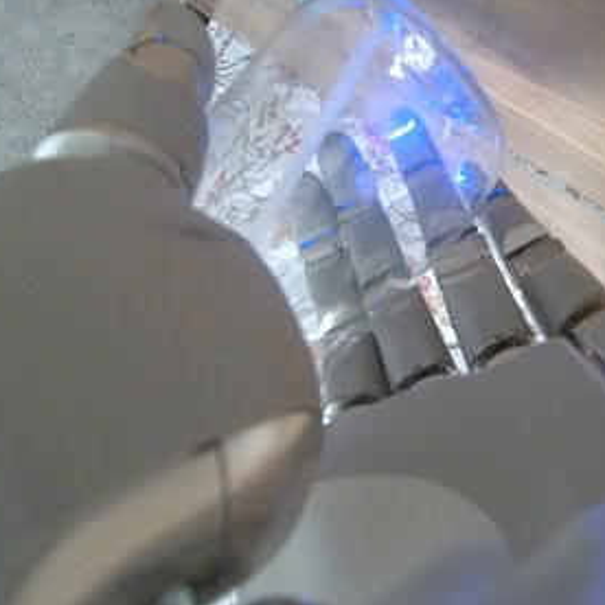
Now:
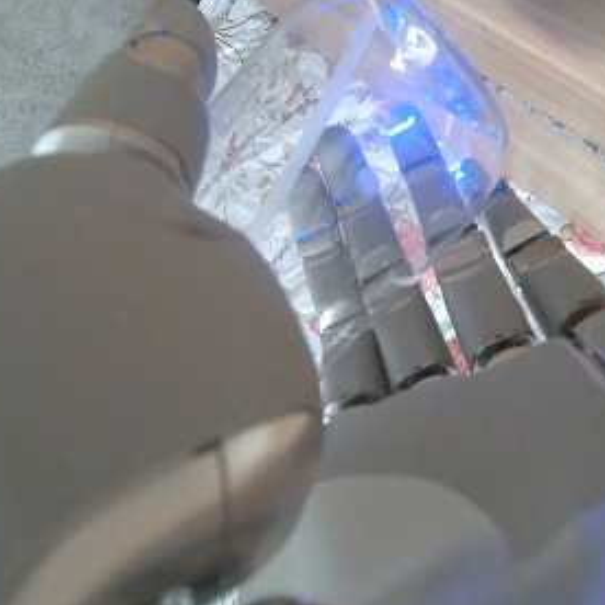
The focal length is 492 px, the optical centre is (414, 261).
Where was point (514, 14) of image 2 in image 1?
[500, 79]
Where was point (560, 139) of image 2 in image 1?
[543, 184]
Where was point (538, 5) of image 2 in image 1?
[522, 74]
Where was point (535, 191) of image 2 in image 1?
hidden
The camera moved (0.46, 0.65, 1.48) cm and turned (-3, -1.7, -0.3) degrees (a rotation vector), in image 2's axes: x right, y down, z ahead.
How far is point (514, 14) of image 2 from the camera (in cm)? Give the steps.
In image 1: (500, 79)
Lens distortion: small, but non-square pixels can throw off triangulation
Depth by eye: about 20.3 cm
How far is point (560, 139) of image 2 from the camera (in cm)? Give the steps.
In image 1: (543, 184)
Lens distortion: small, but non-square pixels can throw off triangulation
Depth by eye: about 30.7 cm
